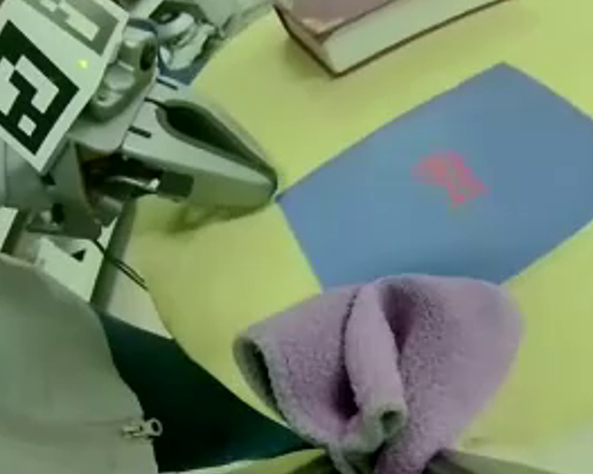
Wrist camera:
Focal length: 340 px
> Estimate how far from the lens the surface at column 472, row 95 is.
Approximately 24.5 cm.
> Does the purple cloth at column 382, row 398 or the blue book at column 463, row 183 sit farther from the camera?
The blue book.
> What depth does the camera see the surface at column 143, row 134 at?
Approximately 21.4 cm.
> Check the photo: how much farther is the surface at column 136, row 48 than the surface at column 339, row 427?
Approximately 11.7 cm.
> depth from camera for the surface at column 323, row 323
Approximately 10.8 cm.
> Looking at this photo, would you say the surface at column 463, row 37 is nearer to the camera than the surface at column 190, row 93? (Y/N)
N.
